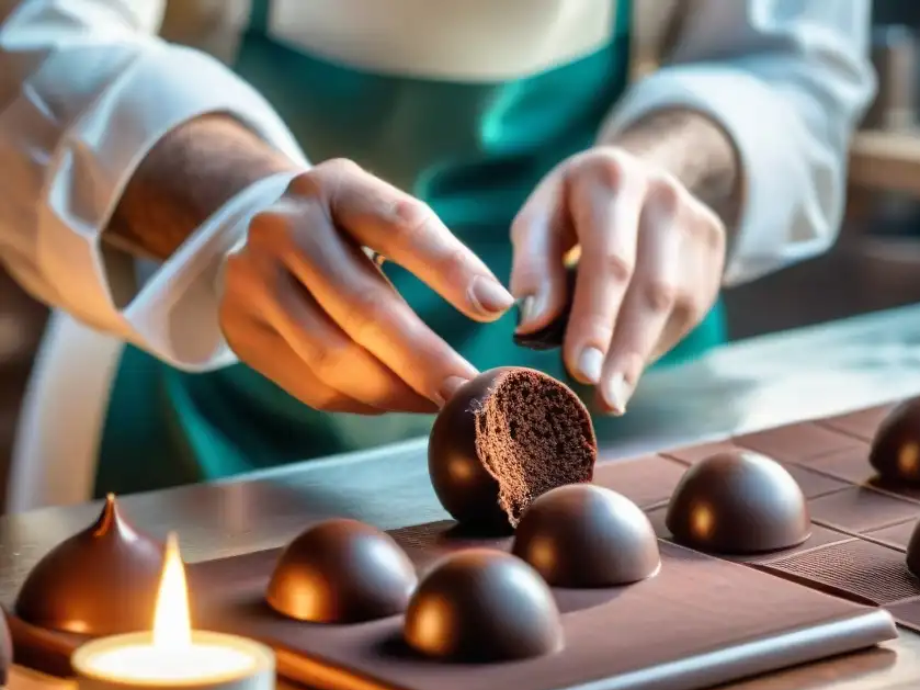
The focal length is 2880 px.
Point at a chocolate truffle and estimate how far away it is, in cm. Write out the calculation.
Position in the image: (508, 447)
Endpoints: (436, 496), (578, 398)
Apparent span = sqrt((578 - 436)**2 + (496 - 398)**2) = 173 px
True span ~ 4.3 cm
Depth = focal length * true span / apparent span = 2880 * 4.3 / 173 = 71.6 cm
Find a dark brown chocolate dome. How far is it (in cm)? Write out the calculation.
Position in the image: (481, 610)
Endpoints: (407, 609), (557, 612)
Apparent span = sqrt((557 - 407)**2 + (612 - 609)**2) = 150 px
True span ~ 3.2 cm
Depth = focal length * true span / apparent span = 2880 * 3.2 / 150 = 61.4 cm
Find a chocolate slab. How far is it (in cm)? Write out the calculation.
Position in the image: (570, 680)
Endpoints: (200, 623), (890, 635)
Apparent span = sqrt((890 - 200)**2 + (635 - 623)**2) = 690 px
True span ~ 14.9 cm
Depth = focal length * true span / apparent span = 2880 * 14.9 / 690 = 62.2 cm
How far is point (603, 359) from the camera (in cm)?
79.1
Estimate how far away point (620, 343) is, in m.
0.807
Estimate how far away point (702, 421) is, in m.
0.869
